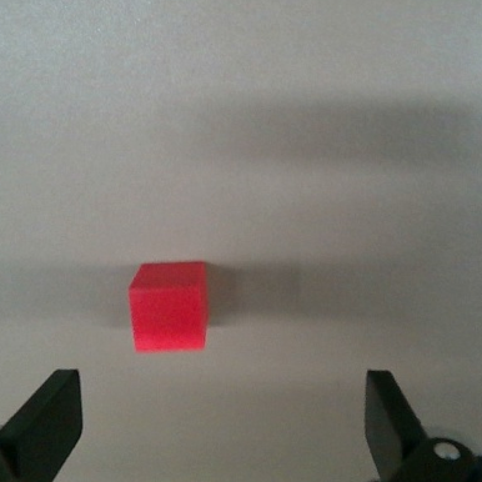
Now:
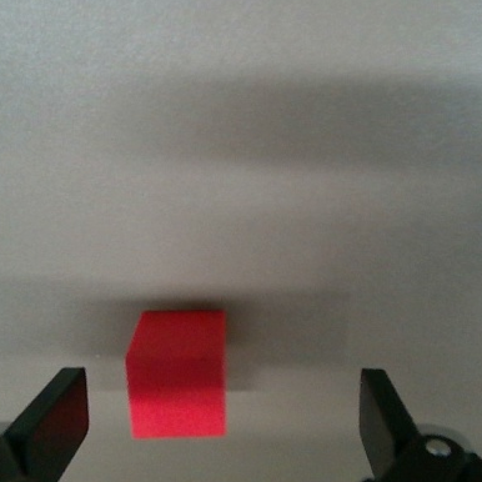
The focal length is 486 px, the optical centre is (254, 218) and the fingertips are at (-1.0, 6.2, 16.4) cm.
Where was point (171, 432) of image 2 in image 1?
[167, 347]
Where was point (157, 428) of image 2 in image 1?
[156, 344]
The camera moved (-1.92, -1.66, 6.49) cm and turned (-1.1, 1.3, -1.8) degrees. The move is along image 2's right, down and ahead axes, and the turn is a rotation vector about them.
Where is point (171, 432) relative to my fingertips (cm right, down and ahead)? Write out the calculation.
Match in image 1: (167, 347)
Lens distortion: small
Without the rotation = (167, 347) rotated by (1.1, -1.3, 1.8) degrees = (152, 335)
Shift in y = 335 - 432 = -97 px
Pixels from centre = 335 - 218 = 117 px
Depth = (focal length * move down - pixels from centre * move ahead) / shift = (486 * (-1.66) - 117 * 6.49) / (-97) = (-806.76 - 759.33) / (-97) = -1566.09 / (-97) = 16.1 cm
Right of the camera = (x - centre x) * depth / focal length = (171 - 254) * 16.1 / 486 = -2.7 cm
Down from the camera = (y - centre y) * depth / focal length = (432 - 218) * 16.1 / 486 = 7.1 cm
From the fingertips = (right, down, depth) - fingertips = (-2.7, 7.1, 16.1) - (-1.0, 6.2, 16.4) = (-1.7, 0.9, -0.3) cm
Would closing now pinch that exact spot? yes
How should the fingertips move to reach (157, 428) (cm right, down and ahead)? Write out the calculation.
Match in image 1: (156, 344)
Lens distortion: small
Without the rotation = (156, 344) rotated by (1.1, -1.3, 1.8) degrees = (141, 331)
Shift in y = 331 - 428 = -97 px
Pixels from centre = 331 - 218 = 113 px
Depth = (focal length * move down - pixels from centre * move ahead) / shift = (486 * (-1.66) - 113 * 6.49) / (-97) = (-806.76 - 733.37) / (-97) = -1540.13 / (-97) = 15.9 cm
Right of the camera = (x - centre x) * depth / focal length = (157 - 254) * 15.9 / 486 = -3.2 cm
Down from the camera = (y - centre y) * depth / focal length = (428 - 218) * 15.9 / 486 = 6.9 cm
From the fingertips = (right, down, depth) - fingertips = (-3.2, 6.9, 15.9) - (-1.0, 6.2, 16.4) = (-2.2, 0.7, -0.5) cm
Would closing now pinch that exact spot? maybe
